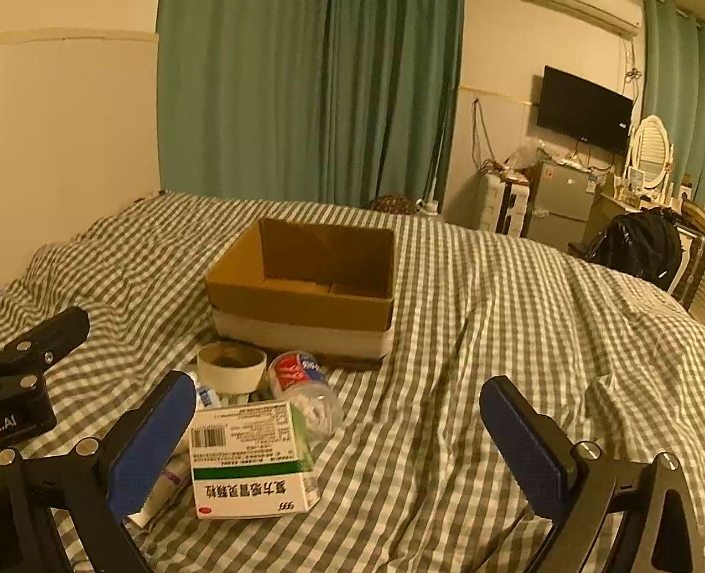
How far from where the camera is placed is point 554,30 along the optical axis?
4.967 ft

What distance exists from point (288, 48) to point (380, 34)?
2.753 feet

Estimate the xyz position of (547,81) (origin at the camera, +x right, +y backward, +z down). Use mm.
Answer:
(1292, -1665, -1322)

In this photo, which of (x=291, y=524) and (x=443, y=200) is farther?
(x=443, y=200)

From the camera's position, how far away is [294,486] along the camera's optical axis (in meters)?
0.18

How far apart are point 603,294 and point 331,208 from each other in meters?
0.64

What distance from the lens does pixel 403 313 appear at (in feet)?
1.68

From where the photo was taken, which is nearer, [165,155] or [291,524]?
[291,524]

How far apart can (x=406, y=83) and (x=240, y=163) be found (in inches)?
55.66

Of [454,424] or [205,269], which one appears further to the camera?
[205,269]

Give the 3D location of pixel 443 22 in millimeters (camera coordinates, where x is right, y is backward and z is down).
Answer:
(648, -1764, -1792)

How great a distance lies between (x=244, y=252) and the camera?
476 mm

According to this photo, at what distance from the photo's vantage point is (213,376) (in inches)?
13.24

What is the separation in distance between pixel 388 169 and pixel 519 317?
2115 mm

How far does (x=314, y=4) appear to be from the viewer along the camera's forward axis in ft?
5.38

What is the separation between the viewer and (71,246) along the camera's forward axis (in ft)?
1.59

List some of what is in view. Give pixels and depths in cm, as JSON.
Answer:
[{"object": "medicine box", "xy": [252, 459], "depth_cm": 19.1}]

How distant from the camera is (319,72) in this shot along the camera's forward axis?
2017 mm
